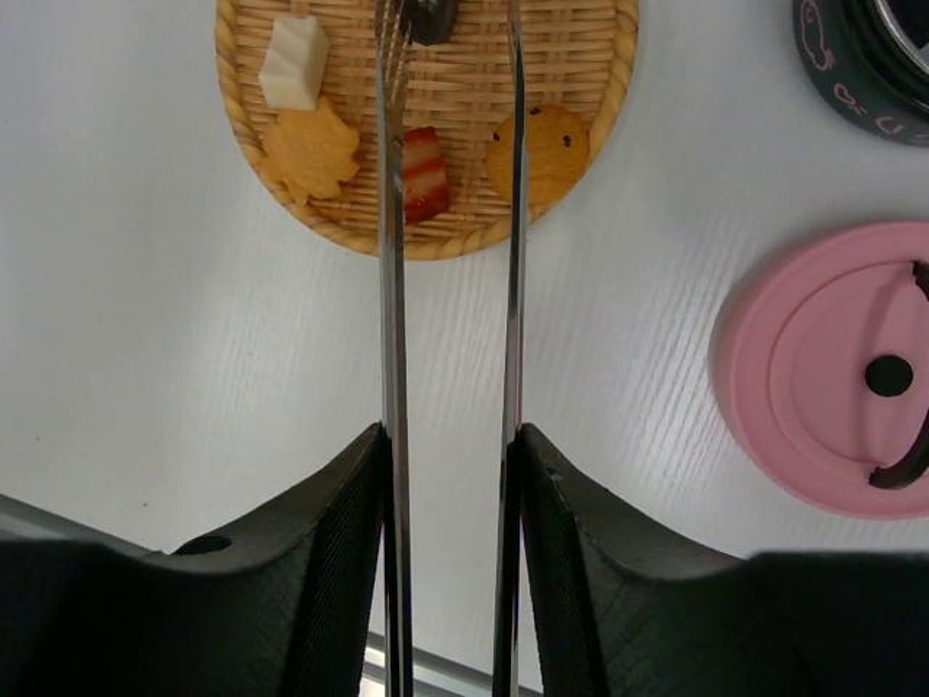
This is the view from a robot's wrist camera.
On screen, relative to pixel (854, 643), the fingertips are higher.
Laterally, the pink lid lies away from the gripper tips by 149mm to the right.
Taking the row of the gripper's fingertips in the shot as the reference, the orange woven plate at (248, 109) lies above it.
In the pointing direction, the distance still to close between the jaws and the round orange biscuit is 125mm.
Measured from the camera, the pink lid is 229mm away.
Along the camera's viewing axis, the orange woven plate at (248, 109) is 251mm out.
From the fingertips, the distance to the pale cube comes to 173mm.
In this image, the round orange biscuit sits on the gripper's right.
